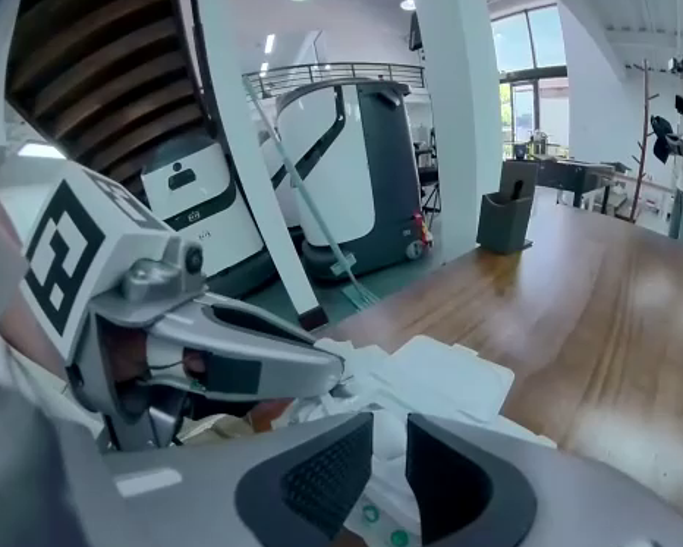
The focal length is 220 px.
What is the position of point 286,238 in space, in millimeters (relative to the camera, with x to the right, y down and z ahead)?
(-211, -136, 865)

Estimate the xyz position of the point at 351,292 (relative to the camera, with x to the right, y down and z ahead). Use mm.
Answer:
(49, 101, 1184)

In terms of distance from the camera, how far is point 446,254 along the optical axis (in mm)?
1157

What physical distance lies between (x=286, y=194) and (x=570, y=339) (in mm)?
1804

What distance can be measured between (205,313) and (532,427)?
0.247 meters

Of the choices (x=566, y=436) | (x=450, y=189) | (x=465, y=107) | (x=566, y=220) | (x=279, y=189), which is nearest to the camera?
(x=566, y=436)

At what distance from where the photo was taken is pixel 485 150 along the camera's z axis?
75.1 centimetres

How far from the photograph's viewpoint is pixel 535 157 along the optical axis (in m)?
0.927

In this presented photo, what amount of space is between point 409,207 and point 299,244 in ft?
2.829

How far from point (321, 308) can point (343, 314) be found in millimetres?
118

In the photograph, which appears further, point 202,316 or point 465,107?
point 465,107

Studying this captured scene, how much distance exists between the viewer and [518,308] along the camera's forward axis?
0.220 metres

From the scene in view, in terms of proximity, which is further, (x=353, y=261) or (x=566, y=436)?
(x=353, y=261)

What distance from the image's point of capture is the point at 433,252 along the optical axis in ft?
4.477

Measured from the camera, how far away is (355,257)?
1.240 meters

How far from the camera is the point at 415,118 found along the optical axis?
492.2 centimetres

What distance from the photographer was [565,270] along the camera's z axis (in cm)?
24.8
